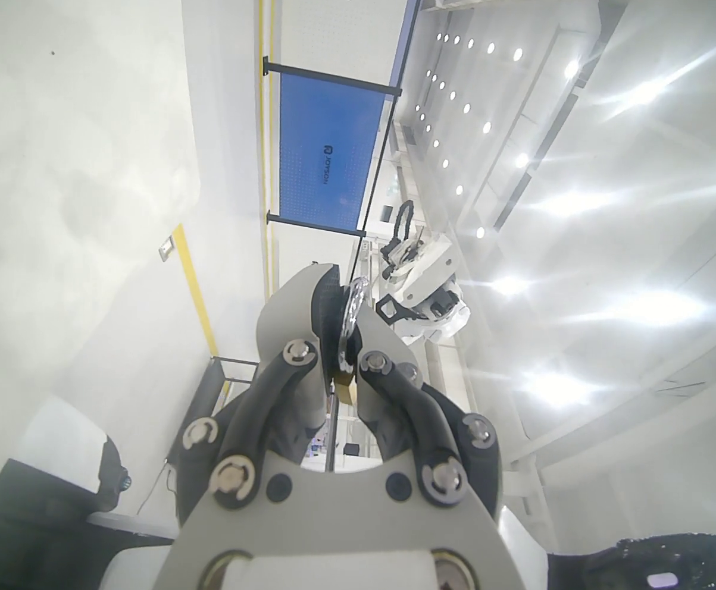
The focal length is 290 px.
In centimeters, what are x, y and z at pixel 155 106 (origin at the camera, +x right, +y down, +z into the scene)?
(-22.4, -20.9, 29.0)

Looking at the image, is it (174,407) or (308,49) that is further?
(308,49)

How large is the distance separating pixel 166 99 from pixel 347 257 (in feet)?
11.416

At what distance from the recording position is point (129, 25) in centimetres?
22.0

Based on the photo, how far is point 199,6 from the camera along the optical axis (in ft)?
4.243

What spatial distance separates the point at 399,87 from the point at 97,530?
308.9 cm

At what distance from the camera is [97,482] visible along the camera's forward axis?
0.661m

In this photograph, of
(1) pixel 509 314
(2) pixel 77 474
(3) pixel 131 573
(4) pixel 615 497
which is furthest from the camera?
(1) pixel 509 314

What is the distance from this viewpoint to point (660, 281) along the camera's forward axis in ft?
8.892

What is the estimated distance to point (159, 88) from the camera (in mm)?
287

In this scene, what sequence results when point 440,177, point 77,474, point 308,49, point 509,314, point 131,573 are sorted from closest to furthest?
point 131,573 → point 77,474 → point 308,49 → point 509,314 → point 440,177

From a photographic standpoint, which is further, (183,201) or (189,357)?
(189,357)

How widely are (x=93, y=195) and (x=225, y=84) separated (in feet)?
6.897

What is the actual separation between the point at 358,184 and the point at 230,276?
5.360ft

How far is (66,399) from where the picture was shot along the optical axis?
92.6cm

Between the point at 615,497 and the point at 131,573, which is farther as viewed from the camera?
the point at 615,497

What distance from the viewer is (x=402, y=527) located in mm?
68

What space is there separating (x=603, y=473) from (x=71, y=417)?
418.1 centimetres

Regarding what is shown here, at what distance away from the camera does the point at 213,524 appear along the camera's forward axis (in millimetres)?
68

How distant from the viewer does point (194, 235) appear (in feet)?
5.571

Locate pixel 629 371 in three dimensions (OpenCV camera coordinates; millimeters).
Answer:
(2824, 796, 2875)

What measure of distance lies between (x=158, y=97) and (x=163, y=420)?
6.366 feet

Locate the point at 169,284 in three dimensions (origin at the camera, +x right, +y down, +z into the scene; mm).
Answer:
(-1037, -57, 1504)
